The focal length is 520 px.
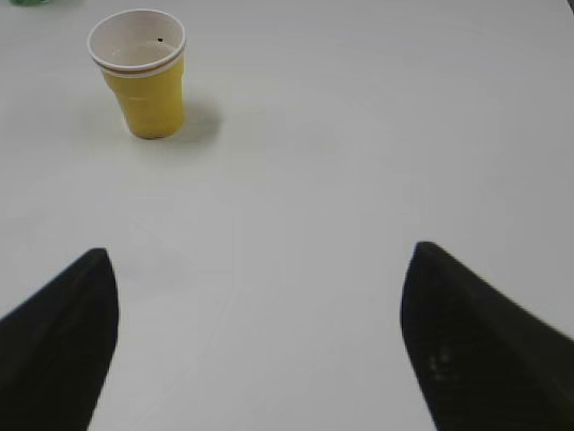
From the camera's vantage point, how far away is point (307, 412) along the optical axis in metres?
0.302

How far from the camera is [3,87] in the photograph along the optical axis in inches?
17.63

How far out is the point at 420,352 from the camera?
11.5 cm

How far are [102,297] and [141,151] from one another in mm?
320

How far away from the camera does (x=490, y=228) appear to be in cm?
38.0

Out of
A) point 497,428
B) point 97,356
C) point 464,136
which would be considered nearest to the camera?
point 497,428

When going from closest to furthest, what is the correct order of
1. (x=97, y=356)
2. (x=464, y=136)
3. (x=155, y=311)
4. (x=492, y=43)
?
(x=97, y=356) → (x=155, y=311) → (x=464, y=136) → (x=492, y=43)

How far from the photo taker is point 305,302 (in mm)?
341

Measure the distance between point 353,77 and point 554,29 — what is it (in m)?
0.215

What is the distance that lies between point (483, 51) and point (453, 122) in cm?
10.4

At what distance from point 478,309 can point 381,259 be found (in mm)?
270

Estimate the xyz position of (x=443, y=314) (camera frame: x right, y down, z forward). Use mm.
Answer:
(30, 19, 103)

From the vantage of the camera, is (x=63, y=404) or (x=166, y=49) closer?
(x=63, y=404)

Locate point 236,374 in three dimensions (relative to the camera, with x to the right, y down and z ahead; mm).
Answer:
(-29, 92, 313)

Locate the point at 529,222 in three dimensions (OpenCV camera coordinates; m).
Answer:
(0.172, 0.005, 0.383)

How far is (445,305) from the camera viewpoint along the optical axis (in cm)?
10.2

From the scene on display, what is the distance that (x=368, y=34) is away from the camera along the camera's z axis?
503mm

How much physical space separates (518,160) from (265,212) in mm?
204

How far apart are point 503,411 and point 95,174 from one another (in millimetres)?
365

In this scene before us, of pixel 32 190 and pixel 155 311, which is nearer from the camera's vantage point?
pixel 155 311

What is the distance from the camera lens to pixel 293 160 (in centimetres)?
41.0

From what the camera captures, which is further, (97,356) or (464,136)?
(464,136)

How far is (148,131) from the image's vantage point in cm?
40.9
